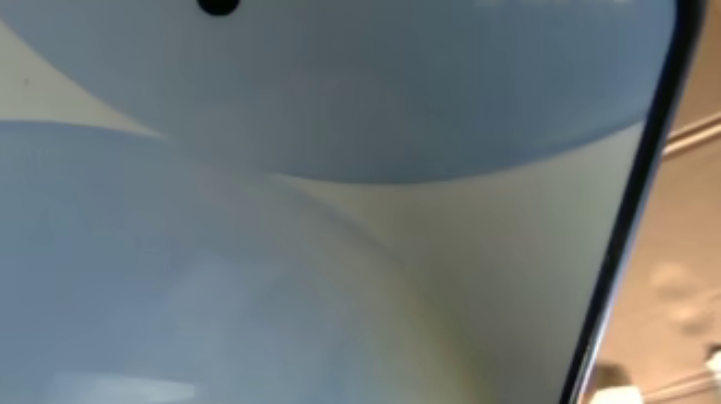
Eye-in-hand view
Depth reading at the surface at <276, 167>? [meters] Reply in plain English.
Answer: It's roughly 0.067 m from the lens.
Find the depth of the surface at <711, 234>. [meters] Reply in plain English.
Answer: It's 0.903 m away.
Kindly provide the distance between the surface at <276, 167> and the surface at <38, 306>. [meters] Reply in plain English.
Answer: Straight line: 0.031 m.
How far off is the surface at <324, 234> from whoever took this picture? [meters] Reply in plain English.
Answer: 0.072 m from the camera.
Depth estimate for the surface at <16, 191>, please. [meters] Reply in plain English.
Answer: The depth is 0.066 m.
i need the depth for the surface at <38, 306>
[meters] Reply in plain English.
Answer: The depth is 0.073 m.
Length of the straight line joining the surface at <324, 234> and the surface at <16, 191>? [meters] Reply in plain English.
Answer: The distance is about 0.031 m.
